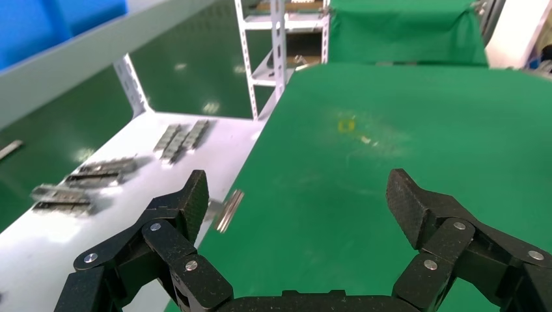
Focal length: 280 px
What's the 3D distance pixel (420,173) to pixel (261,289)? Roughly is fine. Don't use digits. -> twelve inches
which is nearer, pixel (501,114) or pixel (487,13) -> pixel (501,114)
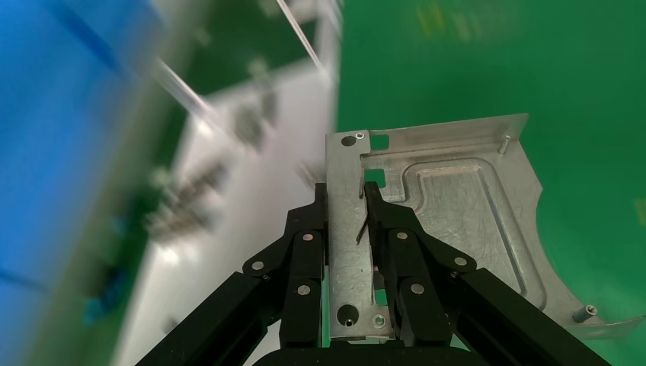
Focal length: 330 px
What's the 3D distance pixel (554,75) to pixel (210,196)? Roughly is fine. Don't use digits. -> nineteen inches
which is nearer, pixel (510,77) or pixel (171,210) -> pixel (510,77)
